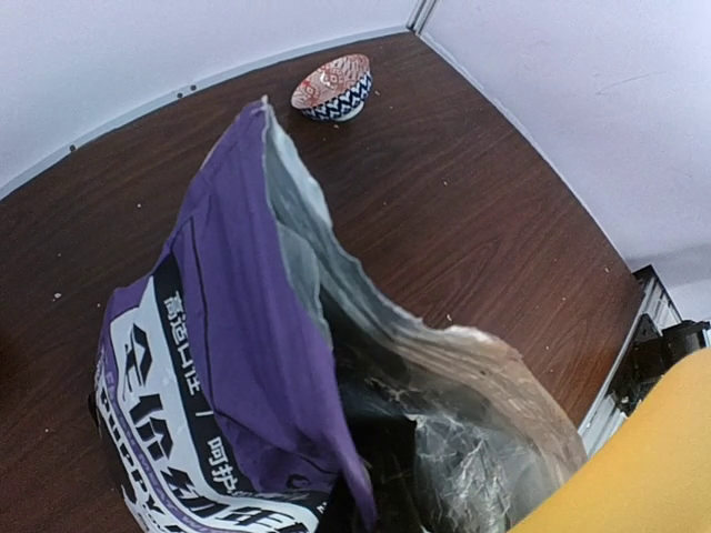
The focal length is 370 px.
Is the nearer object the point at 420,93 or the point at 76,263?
the point at 76,263

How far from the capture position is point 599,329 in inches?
19.94

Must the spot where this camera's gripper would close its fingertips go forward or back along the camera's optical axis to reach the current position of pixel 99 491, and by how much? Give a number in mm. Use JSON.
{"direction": "forward", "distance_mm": 162}

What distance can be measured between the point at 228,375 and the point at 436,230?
40.6cm

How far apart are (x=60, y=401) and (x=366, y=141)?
1.608 feet

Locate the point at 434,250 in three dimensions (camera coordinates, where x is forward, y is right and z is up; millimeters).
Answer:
(462, 87, 34)

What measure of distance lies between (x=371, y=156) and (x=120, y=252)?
1.110 ft

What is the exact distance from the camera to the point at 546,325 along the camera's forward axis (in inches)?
18.67

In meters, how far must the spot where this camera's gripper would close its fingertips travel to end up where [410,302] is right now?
0.34

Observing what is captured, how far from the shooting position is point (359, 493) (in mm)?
67

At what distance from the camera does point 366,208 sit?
455mm

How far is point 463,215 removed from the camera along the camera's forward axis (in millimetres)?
499

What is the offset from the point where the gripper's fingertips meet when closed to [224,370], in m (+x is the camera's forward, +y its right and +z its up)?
(0.009, -0.042, 0.026)

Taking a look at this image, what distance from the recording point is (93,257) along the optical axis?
1.097ft

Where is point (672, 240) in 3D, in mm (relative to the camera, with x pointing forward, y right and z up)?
(543, 583, 71)

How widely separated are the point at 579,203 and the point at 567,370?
0.32 metres

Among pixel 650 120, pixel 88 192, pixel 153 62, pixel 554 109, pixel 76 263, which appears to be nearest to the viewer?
pixel 76 263

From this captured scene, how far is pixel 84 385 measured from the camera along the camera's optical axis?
288 millimetres

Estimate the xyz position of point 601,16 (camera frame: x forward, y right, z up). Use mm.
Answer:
(426, 388, 430)

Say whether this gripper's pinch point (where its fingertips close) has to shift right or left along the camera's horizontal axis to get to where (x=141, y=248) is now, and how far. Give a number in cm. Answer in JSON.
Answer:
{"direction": "left", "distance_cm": 24.3}

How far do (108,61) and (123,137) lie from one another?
104mm

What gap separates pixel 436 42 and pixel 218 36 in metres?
0.47

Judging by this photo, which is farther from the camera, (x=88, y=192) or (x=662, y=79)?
(x=662, y=79)

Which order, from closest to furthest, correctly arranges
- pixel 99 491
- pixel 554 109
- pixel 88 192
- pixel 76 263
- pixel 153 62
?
pixel 99 491 → pixel 76 263 → pixel 88 192 → pixel 153 62 → pixel 554 109

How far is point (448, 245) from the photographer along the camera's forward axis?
18.54 inches

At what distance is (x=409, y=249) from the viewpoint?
1.479 ft

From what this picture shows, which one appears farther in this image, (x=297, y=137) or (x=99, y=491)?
(x=297, y=137)
